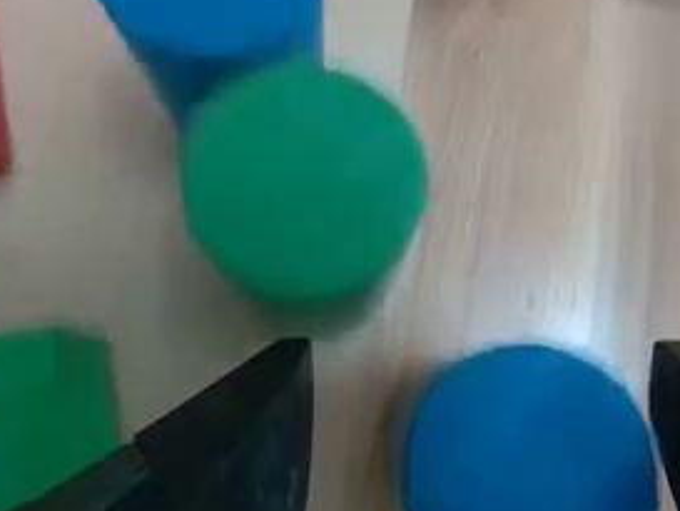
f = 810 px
Q: is the green cylinder at pixel x=307, y=185 thinner than 1 centimeter across
(yes/no)
A: No.
Q: What is the depth value of the upright blue cylinder at pixel x=534, y=477, in cm?
A: Roughly 9.2 centimeters.
